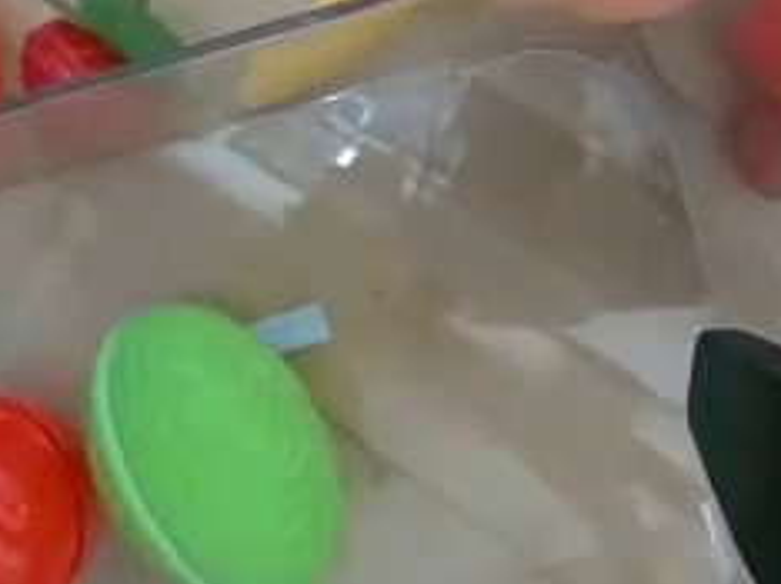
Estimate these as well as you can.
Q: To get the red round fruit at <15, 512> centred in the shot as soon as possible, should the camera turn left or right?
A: left
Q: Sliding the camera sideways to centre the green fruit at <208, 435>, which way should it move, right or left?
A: left
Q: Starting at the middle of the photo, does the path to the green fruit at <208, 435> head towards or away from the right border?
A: away from
